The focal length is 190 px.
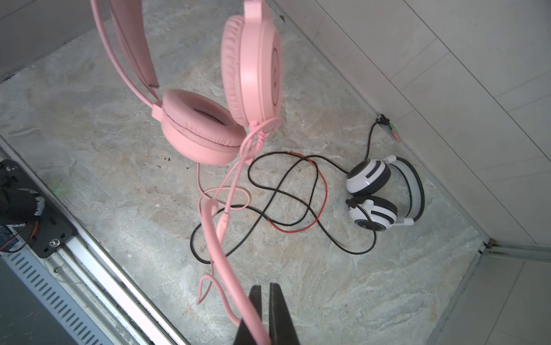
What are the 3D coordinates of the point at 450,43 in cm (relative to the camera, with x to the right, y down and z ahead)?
(36.4, -26.1, 38.1)

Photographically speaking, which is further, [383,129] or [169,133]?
[383,129]

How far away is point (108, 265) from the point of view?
15.86 inches

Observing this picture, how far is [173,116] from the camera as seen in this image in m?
0.209

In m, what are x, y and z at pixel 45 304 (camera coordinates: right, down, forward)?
(-0.427, 0.214, 0.373)

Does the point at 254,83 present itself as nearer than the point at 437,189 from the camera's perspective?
Yes

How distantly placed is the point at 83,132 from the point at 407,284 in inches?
33.83

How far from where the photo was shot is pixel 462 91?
0.416 metres

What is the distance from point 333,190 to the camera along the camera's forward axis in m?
0.510

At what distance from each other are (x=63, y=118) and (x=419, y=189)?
88.0cm

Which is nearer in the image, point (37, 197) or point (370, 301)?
point (37, 197)

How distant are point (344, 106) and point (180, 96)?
0.481m

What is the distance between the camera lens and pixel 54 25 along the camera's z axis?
1.545 feet

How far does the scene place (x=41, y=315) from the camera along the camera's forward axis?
36.9 cm

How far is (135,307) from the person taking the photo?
0.398 meters

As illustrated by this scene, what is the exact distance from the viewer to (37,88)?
17.08 inches

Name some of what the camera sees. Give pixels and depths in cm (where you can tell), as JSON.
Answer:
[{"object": "bench", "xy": [373, 283], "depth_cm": 49.0}, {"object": "pink headset", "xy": [205, 131], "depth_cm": 20.9}, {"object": "white-and-black headset", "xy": [376, 194]}, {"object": "black cable", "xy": [294, 197]}]

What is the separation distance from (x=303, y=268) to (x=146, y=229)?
368 millimetres
